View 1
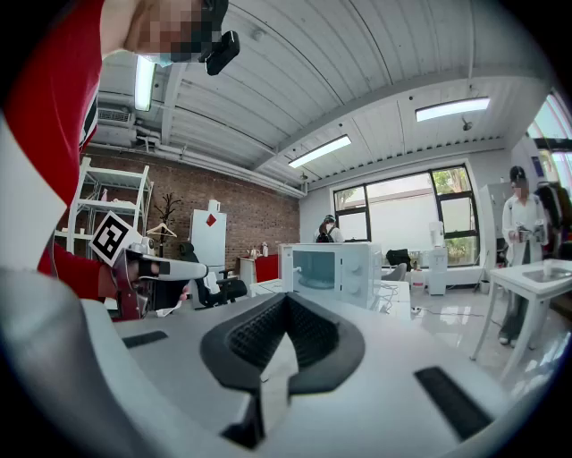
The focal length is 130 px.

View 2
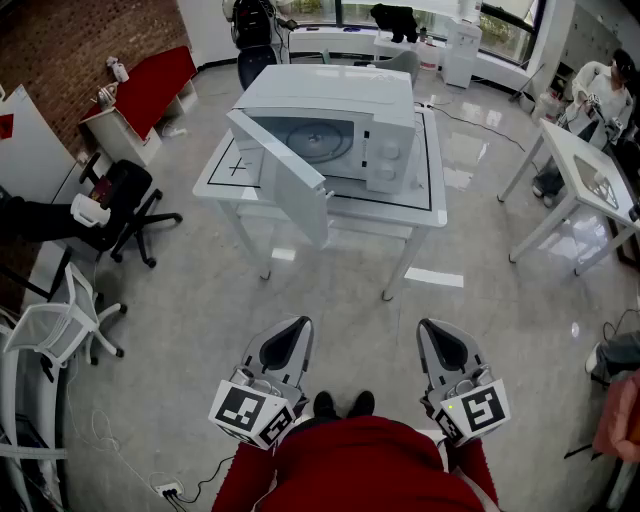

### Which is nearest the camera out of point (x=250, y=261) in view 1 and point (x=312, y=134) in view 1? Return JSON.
{"result": "point (x=312, y=134) in view 1"}

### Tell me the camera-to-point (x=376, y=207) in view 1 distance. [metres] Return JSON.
{"result_m": 2.9}

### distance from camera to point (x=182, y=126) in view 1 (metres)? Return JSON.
{"result_m": 1.6}

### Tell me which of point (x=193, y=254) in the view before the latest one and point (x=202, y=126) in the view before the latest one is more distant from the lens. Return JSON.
{"result": "point (x=202, y=126) in the view before the latest one"}

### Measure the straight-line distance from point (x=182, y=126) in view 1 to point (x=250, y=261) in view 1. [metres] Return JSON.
{"result_m": 2.6}

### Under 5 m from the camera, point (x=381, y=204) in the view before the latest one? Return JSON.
{"result": true}

